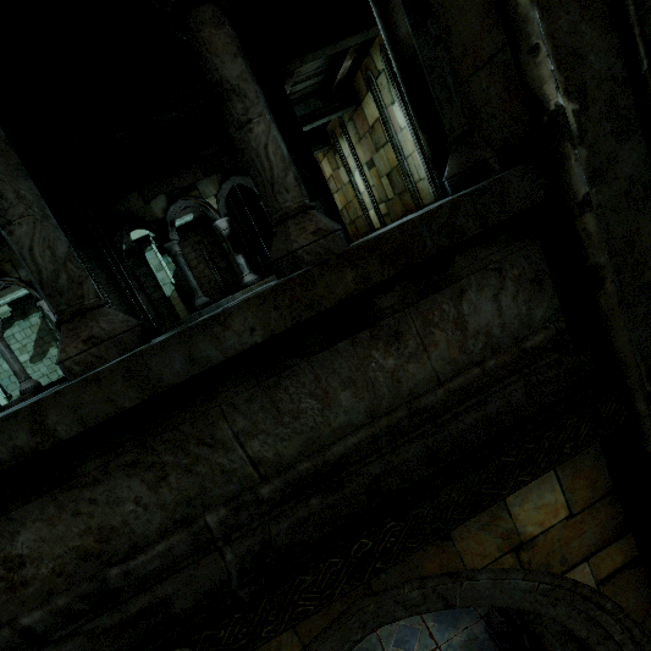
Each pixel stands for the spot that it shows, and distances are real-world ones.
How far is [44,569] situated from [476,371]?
1.87m

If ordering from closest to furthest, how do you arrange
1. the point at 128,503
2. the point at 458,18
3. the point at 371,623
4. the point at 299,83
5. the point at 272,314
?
the point at 272,314 < the point at 128,503 < the point at 458,18 < the point at 371,623 < the point at 299,83

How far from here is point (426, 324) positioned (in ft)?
5.44

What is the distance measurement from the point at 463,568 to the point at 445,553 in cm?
14

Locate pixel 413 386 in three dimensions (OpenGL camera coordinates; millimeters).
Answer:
(375, -263, -1667)

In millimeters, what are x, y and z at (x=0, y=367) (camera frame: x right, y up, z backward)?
(-13725, -1770, -16130)

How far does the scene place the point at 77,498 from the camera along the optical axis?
4.60 ft

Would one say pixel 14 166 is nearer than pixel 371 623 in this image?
Yes

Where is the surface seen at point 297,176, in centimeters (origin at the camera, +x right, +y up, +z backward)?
(-12, 64, -171)

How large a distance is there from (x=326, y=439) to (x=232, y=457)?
386 millimetres

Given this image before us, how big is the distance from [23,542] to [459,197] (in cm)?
206

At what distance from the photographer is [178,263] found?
682 cm

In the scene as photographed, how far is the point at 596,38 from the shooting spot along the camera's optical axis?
144 centimetres

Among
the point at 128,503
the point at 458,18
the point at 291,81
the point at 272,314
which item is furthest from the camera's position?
the point at 291,81

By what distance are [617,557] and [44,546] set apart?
2.69 metres

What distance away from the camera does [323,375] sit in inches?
62.0

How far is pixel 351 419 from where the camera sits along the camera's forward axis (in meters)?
1.62

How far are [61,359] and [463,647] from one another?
7120 millimetres

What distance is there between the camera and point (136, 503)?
145cm

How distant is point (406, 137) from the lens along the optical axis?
378 inches

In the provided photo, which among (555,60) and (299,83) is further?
(299,83)

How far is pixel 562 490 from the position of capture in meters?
1.91
